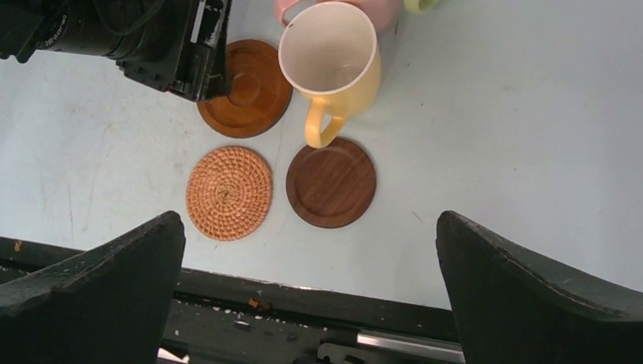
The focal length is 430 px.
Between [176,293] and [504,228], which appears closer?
[504,228]

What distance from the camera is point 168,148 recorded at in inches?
18.81

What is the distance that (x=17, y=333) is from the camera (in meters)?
0.066

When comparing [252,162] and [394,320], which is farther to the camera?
[252,162]

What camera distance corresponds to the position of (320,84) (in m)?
0.410

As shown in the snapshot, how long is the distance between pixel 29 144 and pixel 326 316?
429 millimetres

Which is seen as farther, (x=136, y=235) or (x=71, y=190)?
(x=71, y=190)

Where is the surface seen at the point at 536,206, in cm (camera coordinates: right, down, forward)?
(18.9, 2.2, 38.3)

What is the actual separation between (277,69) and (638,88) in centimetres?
33.5

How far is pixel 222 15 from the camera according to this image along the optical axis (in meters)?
0.362

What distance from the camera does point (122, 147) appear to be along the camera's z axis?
0.493 m

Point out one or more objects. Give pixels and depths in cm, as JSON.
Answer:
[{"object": "woven coaster", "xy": [230, 191], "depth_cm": 44.5}, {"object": "yellow mug", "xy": [331, 58], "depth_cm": 41.0}]

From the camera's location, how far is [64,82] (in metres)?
0.528

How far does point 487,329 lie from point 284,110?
0.364 m

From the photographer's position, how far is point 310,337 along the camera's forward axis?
0.410 m

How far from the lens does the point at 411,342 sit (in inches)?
15.35

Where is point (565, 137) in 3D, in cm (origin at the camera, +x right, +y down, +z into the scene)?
(21.7, -4.0, 38.5)

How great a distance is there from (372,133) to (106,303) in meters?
0.355
